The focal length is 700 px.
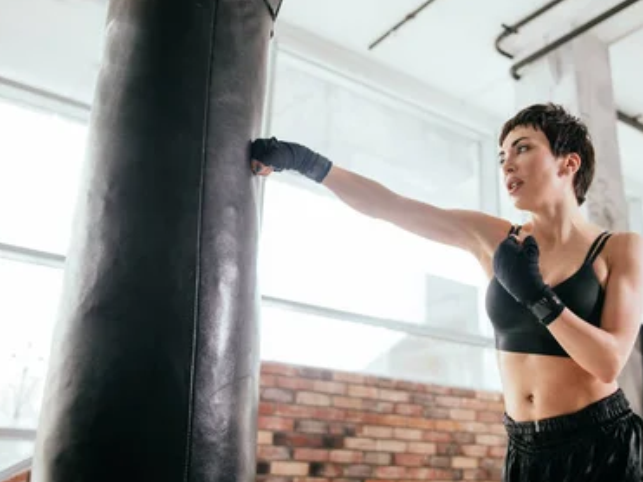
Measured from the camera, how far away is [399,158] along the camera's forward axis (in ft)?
17.4

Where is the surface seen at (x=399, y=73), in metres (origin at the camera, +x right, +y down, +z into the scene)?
(0.60, -1.28, 5.29)

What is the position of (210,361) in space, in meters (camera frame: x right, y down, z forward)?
(-0.20, 0.22, 1.34)

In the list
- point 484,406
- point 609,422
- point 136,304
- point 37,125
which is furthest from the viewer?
point 484,406

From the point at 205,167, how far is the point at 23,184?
8.42ft

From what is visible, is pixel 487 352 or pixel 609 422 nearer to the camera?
pixel 609 422

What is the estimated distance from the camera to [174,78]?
4.91 feet

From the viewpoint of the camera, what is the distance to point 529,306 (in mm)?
1596

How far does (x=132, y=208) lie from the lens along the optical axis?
4.54ft

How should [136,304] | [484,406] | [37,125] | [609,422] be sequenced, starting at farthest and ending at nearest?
[484,406], [37,125], [609,422], [136,304]

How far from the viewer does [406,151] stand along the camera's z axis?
5375 millimetres

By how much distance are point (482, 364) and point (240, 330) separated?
13.4 ft

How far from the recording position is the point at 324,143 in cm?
489

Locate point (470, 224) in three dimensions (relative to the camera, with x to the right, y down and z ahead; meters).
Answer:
(0.45, -0.05, 2.07)

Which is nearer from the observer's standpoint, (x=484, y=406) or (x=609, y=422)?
(x=609, y=422)

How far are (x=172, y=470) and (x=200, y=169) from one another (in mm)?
577

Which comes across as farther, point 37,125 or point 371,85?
point 371,85

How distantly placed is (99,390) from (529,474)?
41.0 inches

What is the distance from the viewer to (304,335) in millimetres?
4313

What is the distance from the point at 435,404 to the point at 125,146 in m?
3.67

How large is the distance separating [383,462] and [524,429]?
9.00 feet

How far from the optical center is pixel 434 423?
4641mm

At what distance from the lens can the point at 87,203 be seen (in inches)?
57.5
